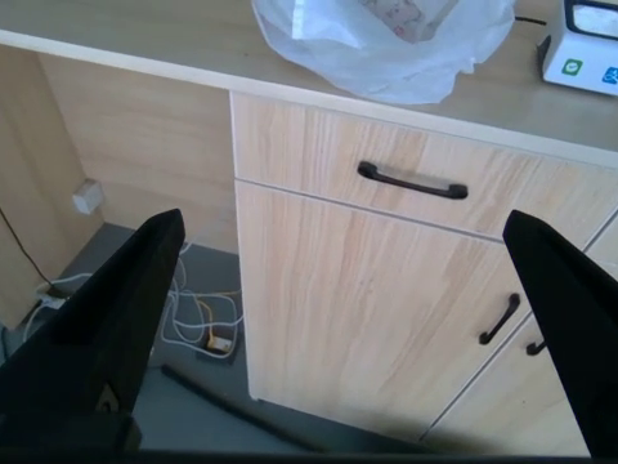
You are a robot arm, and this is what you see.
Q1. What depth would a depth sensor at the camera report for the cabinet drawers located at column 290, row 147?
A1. 519 millimetres

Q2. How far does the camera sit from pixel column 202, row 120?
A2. 1105 millimetres

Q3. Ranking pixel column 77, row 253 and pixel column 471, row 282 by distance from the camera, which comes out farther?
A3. pixel column 77, row 253

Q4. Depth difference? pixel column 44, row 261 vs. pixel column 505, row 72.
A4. 789 millimetres

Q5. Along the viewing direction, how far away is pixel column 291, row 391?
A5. 1030 millimetres

